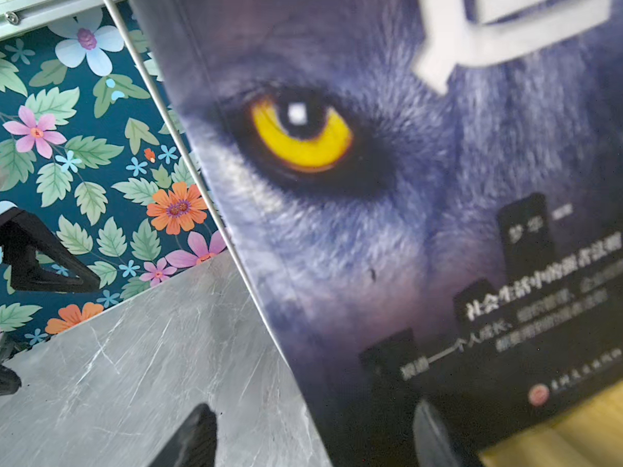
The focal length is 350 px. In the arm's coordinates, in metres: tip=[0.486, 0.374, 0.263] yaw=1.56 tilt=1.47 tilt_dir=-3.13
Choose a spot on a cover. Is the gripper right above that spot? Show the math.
Cover: at (479, 110)
Going straight down, the gripper lands at: (306, 418)
Offset right in the picture ≈ 0.053 m
Offset up in the picture ≈ 0.026 m
Picture right, in the arm's axes = (cos(yaw), sin(yaw)) = (cos(1.56), sin(1.56)) = (0.011, 1.000)
Picture up, in the arm's axes = (-sin(yaw), cos(yaw)) = (-1.000, 0.011)
Move = offset right * picture right + offset up * picture up = 0.053 * (0.011, 1.000) + 0.026 * (-1.000, 0.011) = (-0.025, 0.053) m
New position = tip + move = (0.486, 0.374) + (-0.025, 0.053) = (0.461, 0.427) m
Distance to move = sqrt((-0.025)^2 + 0.053^2) = 0.059 m
Lined up (within 0.02 m)? 0.059 >= 0.02, so no
